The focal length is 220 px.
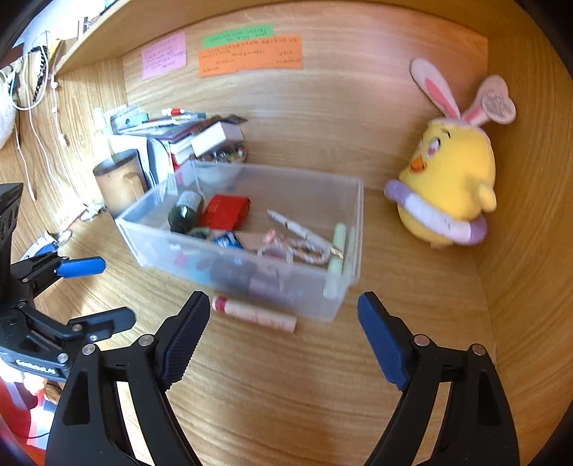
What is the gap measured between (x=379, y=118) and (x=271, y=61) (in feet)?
0.680

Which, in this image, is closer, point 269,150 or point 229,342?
point 229,342

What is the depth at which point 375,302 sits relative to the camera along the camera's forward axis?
99mm

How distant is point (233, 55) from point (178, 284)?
15.34 inches

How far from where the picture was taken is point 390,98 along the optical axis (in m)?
0.271

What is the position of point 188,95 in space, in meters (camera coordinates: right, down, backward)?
(-0.198, -0.302, -0.368)

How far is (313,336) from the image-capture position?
0.618 ft

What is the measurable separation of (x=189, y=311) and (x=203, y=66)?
44.9 cm

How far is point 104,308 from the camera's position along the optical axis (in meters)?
0.200

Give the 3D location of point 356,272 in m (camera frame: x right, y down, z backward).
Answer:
(0.053, 0.024, -0.151)

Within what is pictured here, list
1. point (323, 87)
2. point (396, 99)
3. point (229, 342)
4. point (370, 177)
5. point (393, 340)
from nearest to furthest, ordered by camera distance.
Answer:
point (393, 340), point (229, 342), point (396, 99), point (323, 87), point (370, 177)

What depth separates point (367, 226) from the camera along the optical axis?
305mm

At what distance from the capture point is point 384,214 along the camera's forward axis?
0.326 meters

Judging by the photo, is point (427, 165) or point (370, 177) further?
point (370, 177)

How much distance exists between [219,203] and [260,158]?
0.164 metres

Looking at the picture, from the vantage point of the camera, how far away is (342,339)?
0.605 ft

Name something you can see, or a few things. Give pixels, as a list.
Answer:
- clear plastic bin (229, 258)

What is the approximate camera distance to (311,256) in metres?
0.233
